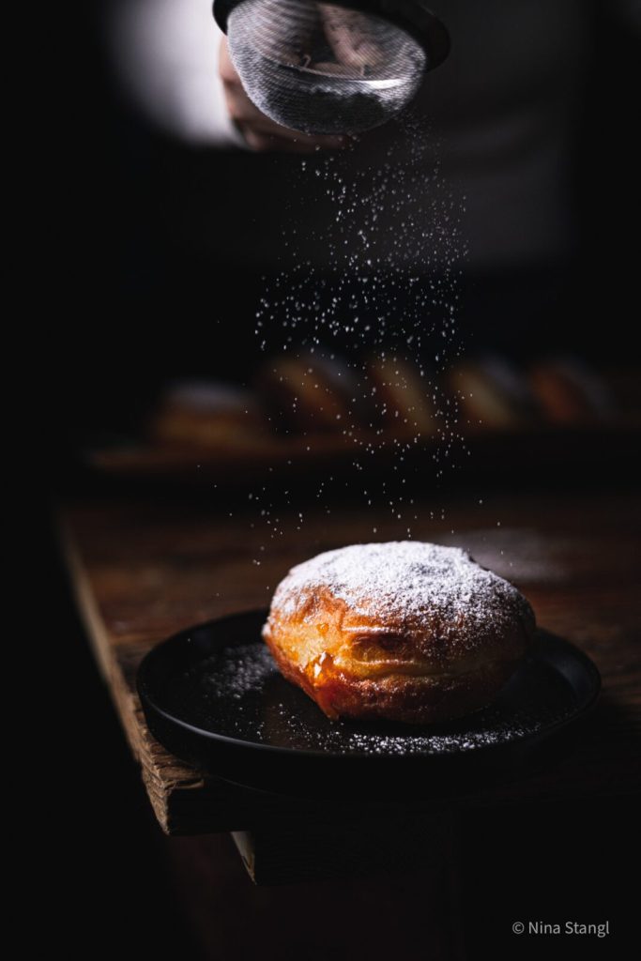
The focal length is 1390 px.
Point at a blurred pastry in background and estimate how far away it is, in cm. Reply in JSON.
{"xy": [208, 416], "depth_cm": 109.0}
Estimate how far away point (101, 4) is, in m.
1.43
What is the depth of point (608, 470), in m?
1.11
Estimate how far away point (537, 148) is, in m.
1.32
